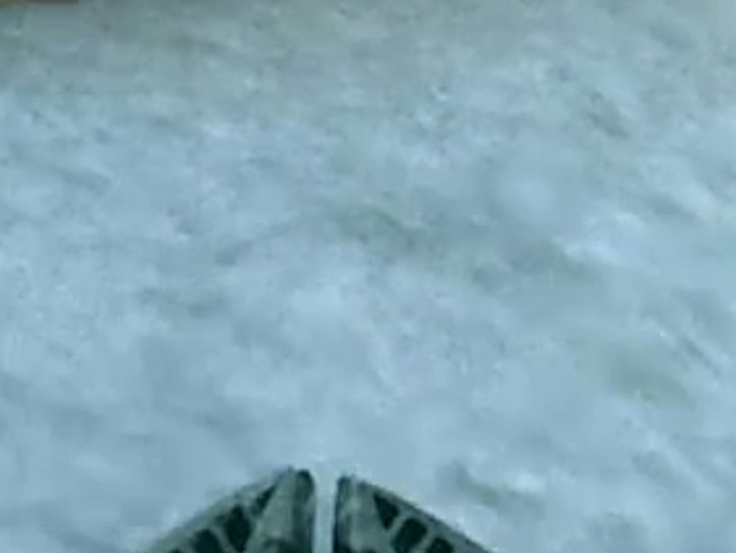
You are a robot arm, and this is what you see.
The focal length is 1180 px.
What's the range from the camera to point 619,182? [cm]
23.9
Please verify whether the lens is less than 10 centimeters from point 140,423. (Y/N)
N
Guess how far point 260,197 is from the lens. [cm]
23.5
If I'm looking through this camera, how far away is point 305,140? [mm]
245
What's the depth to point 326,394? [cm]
20.8
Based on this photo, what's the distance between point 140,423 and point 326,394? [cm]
3.2
